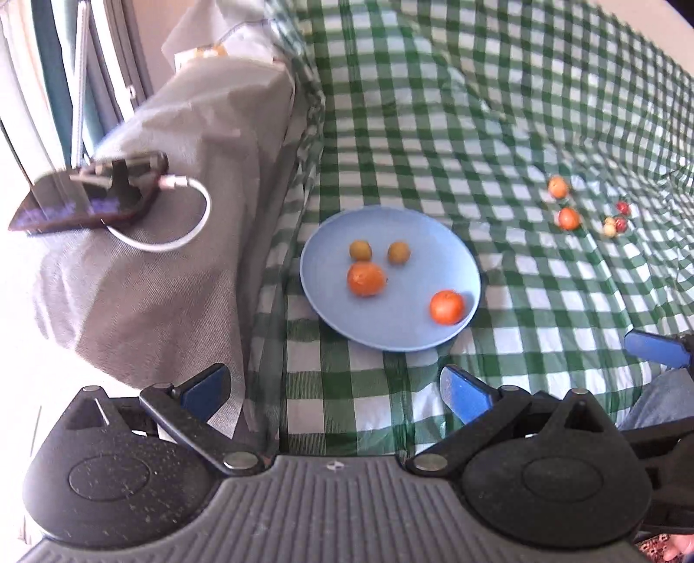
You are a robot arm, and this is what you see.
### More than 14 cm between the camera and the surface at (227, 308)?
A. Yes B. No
A. Yes

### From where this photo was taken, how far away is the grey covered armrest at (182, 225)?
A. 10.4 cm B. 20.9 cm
B. 20.9 cm

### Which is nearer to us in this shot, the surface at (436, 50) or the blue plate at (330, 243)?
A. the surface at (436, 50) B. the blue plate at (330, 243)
B. the blue plate at (330, 243)

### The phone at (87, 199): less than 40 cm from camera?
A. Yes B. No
A. Yes

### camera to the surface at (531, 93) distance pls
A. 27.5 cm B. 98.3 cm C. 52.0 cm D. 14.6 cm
C. 52.0 cm

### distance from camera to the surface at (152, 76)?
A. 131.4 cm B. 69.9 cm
B. 69.9 cm

